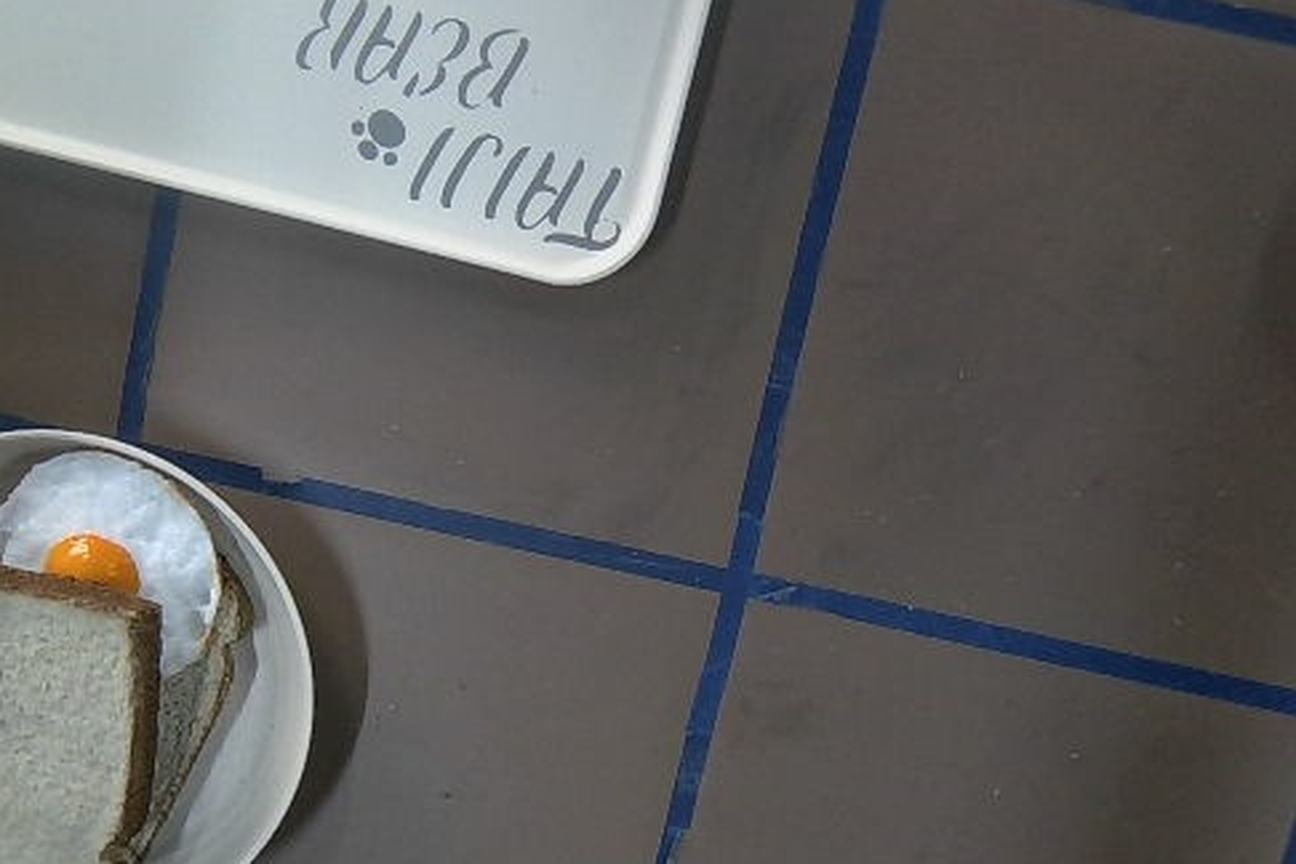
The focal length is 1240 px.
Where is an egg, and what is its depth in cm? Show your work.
Position in the image: (89, 516)
Edges: (23, 482), (214, 609)
Span in pixels = √((214 − 23)² + (609 − 482)²) = 229 px
Physical span ≈ 8.6 cm
Depth = focal length × physical span ÷ span in pixels = 1240 × 8.6 ÷ 229 = 46.6 cm
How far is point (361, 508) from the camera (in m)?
0.488
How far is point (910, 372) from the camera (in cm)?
47.0
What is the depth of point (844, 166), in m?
0.461
